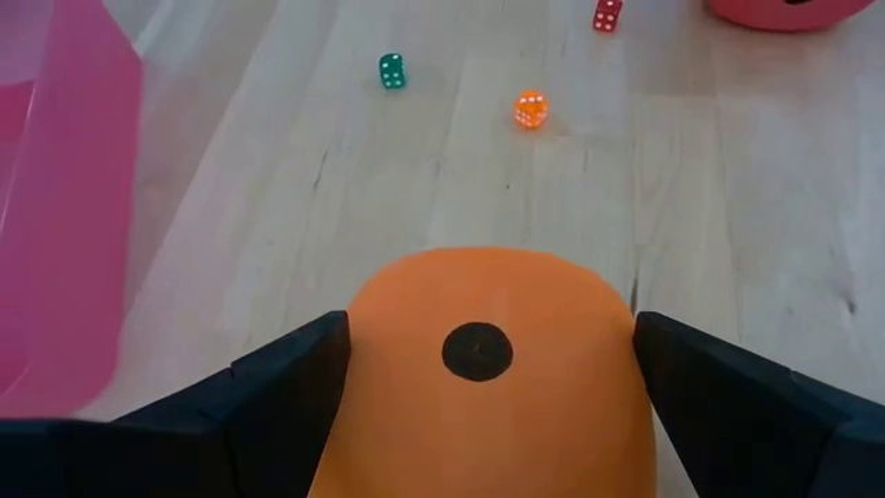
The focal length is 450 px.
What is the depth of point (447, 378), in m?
0.11
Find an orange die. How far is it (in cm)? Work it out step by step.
Position in the image: (530, 108)
Edges: (531, 90), (531, 127)
Apparent size = 127 − 90 = 37 px
True size ≈ 2.2 cm
Distance from the camera = focal length × true size ÷ apparent size = 450 × 2.2 ÷ 37 = 26.8 cm
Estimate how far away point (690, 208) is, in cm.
24.4
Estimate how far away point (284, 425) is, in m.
0.07
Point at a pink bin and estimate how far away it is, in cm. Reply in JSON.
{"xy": [69, 60], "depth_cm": 24.1}
